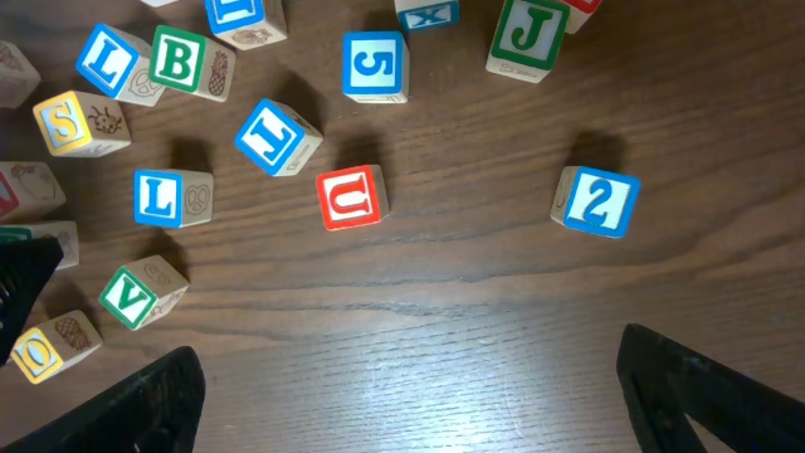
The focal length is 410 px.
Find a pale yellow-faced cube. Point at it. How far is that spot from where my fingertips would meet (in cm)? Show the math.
Where the fingertips would meet: at (397, 374), depth ≈ 9.5 cm
Pale yellow-faced cube: at (79, 117), depth ≈ 22.7 cm
Forward = object depth - fingertip depth = 22.7 - 9.5 = 13.2 cm
Right of the fingertips ≈ -17.9 cm
Down from the fingertips ≈ -9.5 cm
Total distance = √(forward² + right² + down²) = √(13.2² + (-17.9)² + (-9.5)²) = 24.2 cm
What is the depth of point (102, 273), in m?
0.274
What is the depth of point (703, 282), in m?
0.220
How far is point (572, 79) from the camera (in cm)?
21.6
